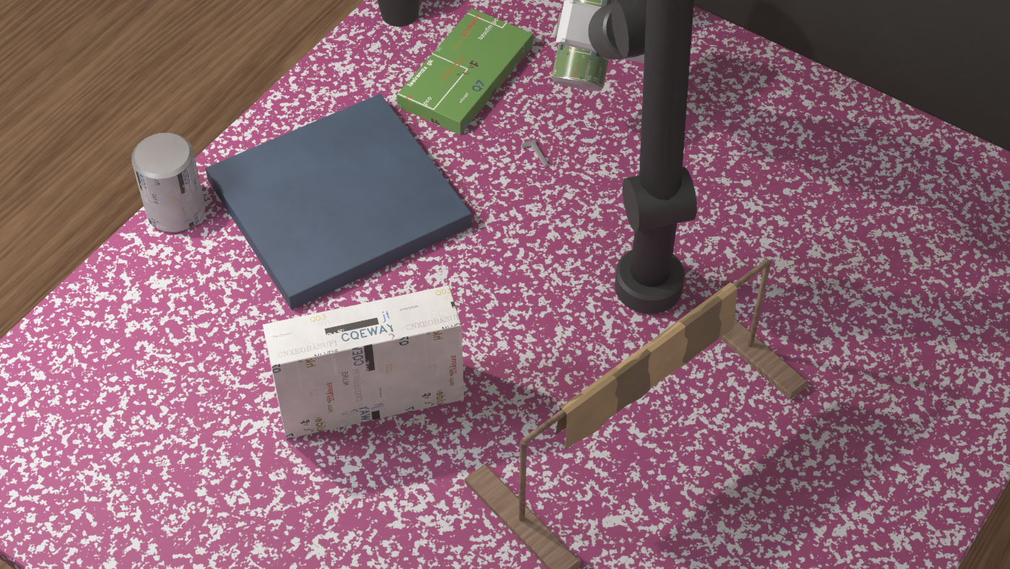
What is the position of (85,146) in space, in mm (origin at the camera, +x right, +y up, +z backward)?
(-819, 268, -3182)

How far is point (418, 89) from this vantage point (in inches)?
84.62

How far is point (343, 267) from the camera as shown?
1.97 metres

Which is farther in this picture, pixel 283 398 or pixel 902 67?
pixel 902 67

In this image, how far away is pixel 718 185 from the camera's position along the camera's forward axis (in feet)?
6.84

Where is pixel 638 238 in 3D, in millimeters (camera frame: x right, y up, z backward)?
(155, 53, -1887)

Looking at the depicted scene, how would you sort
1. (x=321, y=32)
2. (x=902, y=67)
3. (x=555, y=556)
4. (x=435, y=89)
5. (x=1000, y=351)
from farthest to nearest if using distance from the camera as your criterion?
1. (x=321, y=32)
2. (x=902, y=67)
3. (x=435, y=89)
4. (x=1000, y=351)
5. (x=555, y=556)

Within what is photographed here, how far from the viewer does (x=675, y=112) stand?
5.672 ft

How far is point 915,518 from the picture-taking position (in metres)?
1.80

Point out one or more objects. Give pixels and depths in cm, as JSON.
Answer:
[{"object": "can", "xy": [169, 182], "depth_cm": 195.6}, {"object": "box", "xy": [464, 71], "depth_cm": 216.9}]

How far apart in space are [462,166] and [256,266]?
300mm

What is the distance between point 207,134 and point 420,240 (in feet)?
4.31

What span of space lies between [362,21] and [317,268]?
1.488ft

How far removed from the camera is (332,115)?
6.952 ft

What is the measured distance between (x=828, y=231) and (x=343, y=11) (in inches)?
64.50

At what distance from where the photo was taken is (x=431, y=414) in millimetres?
1876

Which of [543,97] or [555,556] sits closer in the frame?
[555,556]

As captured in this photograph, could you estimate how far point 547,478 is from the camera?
182.5 cm
